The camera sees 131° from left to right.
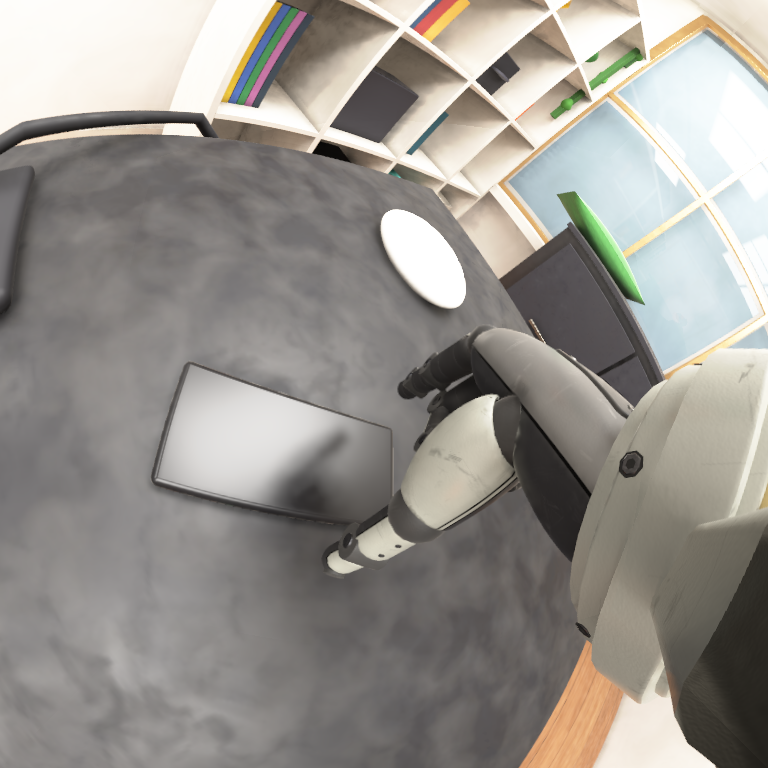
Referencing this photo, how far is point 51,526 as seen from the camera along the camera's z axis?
8.6 cm

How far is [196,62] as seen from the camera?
65.6cm

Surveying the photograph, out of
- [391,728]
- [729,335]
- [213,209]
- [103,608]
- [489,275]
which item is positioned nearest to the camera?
[103,608]

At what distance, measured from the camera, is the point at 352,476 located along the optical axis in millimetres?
190

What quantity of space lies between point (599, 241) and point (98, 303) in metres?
1.736

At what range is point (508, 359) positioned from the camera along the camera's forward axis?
86 millimetres

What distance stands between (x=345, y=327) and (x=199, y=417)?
5.26 inches

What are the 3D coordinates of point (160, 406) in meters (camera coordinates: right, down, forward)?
(-0.115, 0.012, 0.146)

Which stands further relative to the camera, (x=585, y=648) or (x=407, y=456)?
(x=585, y=648)

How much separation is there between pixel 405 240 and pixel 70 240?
30.1 centimetres

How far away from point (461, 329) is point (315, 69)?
4.049ft

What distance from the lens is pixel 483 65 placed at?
31.73 inches

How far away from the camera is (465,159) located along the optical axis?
54.21 inches

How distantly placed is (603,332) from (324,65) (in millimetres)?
1536

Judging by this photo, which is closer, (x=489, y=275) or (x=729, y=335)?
(x=489, y=275)

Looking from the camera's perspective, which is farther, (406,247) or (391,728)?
(406,247)

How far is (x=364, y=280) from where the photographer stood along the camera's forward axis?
0.292 m

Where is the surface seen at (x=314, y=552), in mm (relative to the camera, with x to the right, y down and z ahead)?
(-38, 91, 163)

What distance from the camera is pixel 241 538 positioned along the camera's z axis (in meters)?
0.144

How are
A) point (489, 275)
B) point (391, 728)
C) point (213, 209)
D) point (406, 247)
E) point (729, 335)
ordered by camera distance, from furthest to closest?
point (729, 335), point (489, 275), point (406, 247), point (213, 209), point (391, 728)

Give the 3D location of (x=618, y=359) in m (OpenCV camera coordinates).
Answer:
(1.015, -0.106, 1.202)

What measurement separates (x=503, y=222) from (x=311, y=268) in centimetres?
207.9

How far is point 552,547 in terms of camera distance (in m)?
0.294
